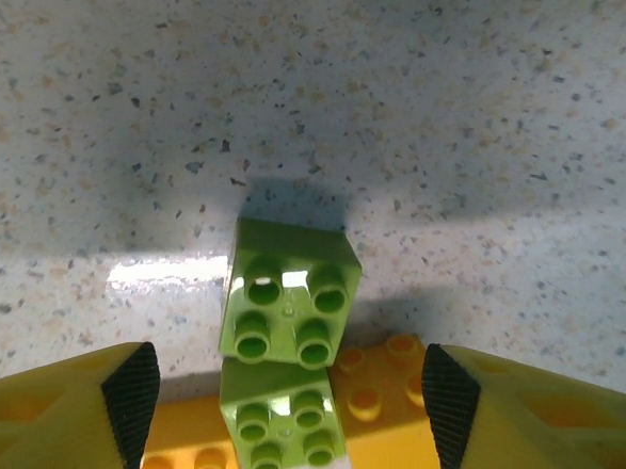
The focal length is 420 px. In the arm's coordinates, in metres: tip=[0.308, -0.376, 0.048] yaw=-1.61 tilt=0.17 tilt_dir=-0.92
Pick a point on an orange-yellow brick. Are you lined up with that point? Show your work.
Orange-yellow brick: at (381, 394)
Where the gripper would land: (283, 329)
Offset right in the picture ≈ 0.027 m
Offset up in the picture ≈ -0.023 m
Picture right, in the arm's axes = (cos(yaw), sin(yaw)) = (cos(-1.61), sin(-1.61)) = (-0.039, -0.999)
Picture up, in the arm's axes = (-sin(yaw), cos(yaw)) = (0.999, -0.039)
Move = offset right · picture right + offset up · picture up = 0.027 · (-0.039, -0.999) + (-0.023) · (0.999, -0.039) = (-0.024, -0.026) m
Goal = tip + move = (0.308, -0.376) + (-0.024, -0.026) = (0.284, -0.402) m
Length of the move = √((-0.024)² + (-0.026)²) = 0.035 m
Lined up (within 0.02 m)? 0.035 ≥ 0.02, so no
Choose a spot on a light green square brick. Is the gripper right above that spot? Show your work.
Light green square brick: at (287, 293)
Where the gripper would land: (283, 329)
Offset right in the picture ≈ 0.002 m
Offset up in the picture ≈ 0.010 m
Picture right, in the arm's axes = (cos(yaw), sin(yaw)) = (cos(-1.61), sin(-1.61)) = (-0.039, -0.999)
Picture up, in the arm's axes = (-sin(yaw), cos(yaw)) = (0.999, -0.039)
Move = offset right · picture right + offset up · picture up = 0.002 · (-0.039, -0.999) + 0.010 · (0.999, -0.039) = (0.010, -0.002) m
Goal = tip + move = (0.308, -0.376) + (0.010, -0.002) = (0.318, -0.378) m
Length of the move = √(0.010² + (-0.002)²) = 0.010 m
Lined up (within 0.02 m)? 0.010 < 0.02, so yes
